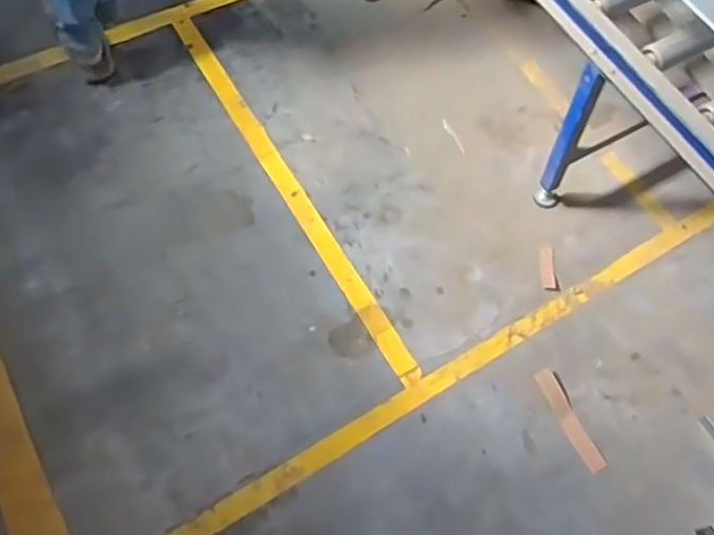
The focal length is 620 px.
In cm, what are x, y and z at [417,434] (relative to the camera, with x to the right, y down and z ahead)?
(14.7, 39.3, 146.2)

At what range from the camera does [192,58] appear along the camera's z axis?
2041mm

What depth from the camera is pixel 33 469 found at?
4.972 feet

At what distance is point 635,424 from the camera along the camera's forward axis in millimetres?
1469

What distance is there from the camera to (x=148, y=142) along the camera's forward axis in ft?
5.980

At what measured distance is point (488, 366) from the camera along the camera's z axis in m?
1.508

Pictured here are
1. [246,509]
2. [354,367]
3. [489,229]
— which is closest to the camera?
[246,509]

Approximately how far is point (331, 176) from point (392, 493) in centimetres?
85.1

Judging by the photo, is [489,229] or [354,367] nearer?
[354,367]

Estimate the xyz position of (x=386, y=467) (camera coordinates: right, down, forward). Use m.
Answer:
(0.072, 0.462, 1.450)

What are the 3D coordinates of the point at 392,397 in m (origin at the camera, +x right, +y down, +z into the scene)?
(0.090, 0.314, 1.508)

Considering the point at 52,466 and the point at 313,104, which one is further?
the point at 313,104

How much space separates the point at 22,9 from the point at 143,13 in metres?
0.460

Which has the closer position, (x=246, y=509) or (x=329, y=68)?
(x=246, y=509)

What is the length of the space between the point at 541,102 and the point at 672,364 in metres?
0.907

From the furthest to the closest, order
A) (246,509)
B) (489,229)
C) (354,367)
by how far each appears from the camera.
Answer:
(489,229) → (354,367) → (246,509)

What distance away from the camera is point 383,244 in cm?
170.4

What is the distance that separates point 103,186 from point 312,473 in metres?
0.954

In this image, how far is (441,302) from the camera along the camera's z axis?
5.368ft

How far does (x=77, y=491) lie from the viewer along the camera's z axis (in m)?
1.501

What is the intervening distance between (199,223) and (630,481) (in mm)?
1281

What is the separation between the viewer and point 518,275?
166.0 cm

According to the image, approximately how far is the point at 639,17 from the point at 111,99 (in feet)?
5.255
